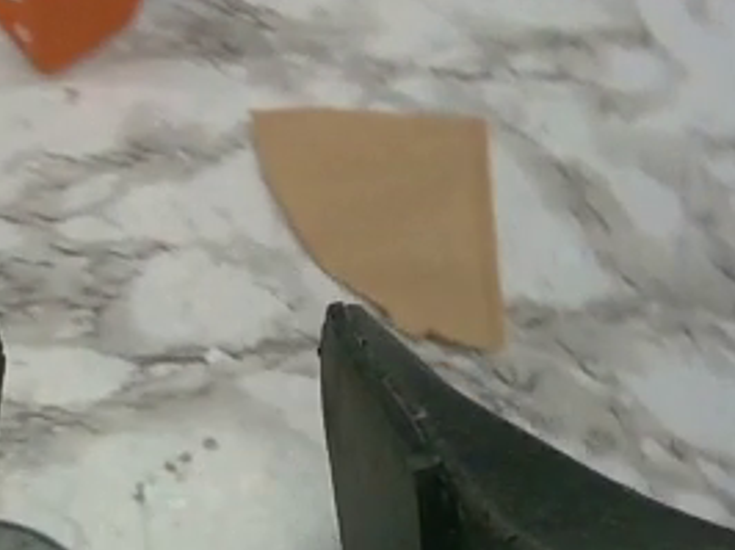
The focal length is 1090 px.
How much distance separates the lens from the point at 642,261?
547 mm

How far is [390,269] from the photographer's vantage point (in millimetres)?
502

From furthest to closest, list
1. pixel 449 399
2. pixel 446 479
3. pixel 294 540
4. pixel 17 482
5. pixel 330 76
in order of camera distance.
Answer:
pixel 330 76, pixel 294 540, pixel 17 482, pixel 449 399, pixel 446 479

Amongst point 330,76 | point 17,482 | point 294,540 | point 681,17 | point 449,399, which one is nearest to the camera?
point 449,399

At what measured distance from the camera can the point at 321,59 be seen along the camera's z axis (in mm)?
520

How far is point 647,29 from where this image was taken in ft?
1.92

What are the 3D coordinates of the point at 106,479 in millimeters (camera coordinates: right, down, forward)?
(-107, 83, 438)

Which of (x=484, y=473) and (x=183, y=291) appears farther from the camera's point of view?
(x=183, y=291)

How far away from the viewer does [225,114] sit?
0.50 m

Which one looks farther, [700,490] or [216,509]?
[700,490]

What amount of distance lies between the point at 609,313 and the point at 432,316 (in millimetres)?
89

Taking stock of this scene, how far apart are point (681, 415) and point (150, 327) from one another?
24.9 cm

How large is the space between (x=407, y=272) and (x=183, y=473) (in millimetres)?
137

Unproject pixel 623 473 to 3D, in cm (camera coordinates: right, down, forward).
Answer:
(11.2, 8.8, 51.4)

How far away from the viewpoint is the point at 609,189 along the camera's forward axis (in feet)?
1.81

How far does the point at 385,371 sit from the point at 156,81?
399mm

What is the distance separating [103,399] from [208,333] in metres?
0.05

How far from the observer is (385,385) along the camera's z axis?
0.367ft

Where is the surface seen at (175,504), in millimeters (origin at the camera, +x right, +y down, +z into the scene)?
(-79, 94, 445)

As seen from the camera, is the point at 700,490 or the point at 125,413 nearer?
the point at 125,413

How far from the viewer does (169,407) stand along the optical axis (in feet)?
1.49

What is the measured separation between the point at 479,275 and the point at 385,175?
6.3 cm

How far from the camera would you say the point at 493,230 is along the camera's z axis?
52.5 cm
